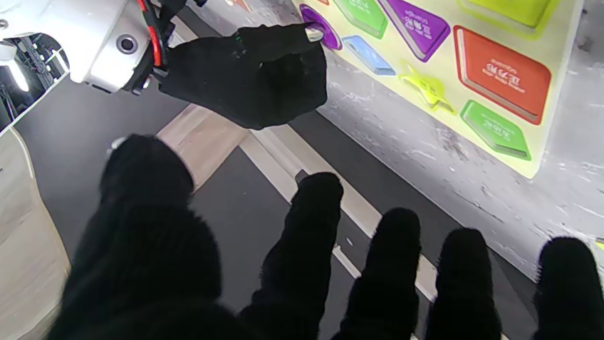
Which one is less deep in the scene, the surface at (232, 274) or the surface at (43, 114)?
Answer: The surface at (232, 274).
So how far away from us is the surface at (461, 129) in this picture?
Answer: 9.9 inches.
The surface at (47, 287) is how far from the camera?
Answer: 30.5 inches.
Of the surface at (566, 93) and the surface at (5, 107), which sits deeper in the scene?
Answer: The surface at (5, 107).
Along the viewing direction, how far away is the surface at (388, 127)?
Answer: 14.0 inches.
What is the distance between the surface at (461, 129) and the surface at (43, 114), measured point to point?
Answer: 44.8 inches.
